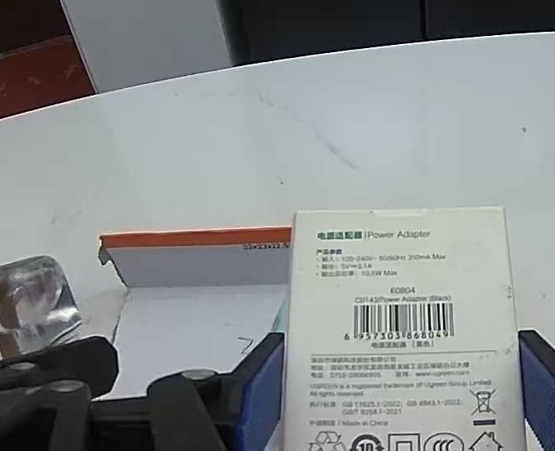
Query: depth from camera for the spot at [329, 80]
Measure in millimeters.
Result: 525 millimeters.
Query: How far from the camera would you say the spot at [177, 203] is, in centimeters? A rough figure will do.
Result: 45 centimeters.
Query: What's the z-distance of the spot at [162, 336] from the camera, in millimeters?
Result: 368 millimeters.
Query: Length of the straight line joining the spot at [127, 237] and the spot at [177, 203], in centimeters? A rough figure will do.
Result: 9 centimeters.
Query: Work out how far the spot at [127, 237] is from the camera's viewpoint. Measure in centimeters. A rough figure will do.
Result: 37 centimeters.
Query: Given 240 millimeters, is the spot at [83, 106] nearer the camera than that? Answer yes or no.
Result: No.
